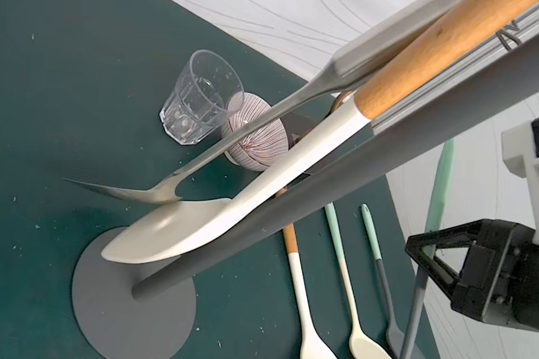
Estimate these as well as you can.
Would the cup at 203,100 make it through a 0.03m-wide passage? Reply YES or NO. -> NO
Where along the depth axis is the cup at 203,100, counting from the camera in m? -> approximately 0.442m
